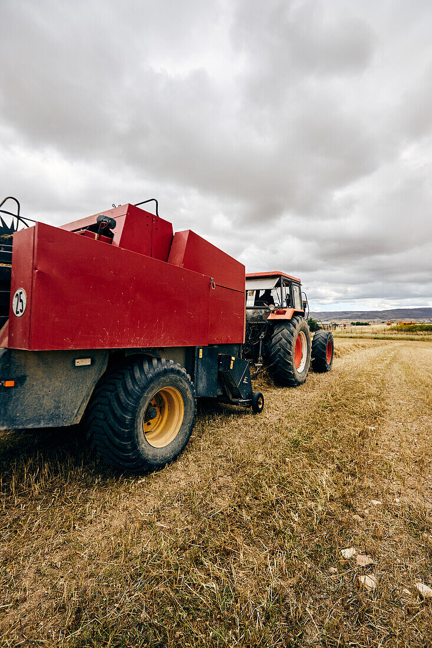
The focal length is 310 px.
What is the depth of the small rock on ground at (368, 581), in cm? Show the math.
Endpoints: (358, 579), (376, 579)
Physical size ~ 8.8 cm
Apparent size = 376 - 358 = 18 px
Depth = focal length * physical size / apparent size = 310 * 8.8 / 18 = 151.6 cm
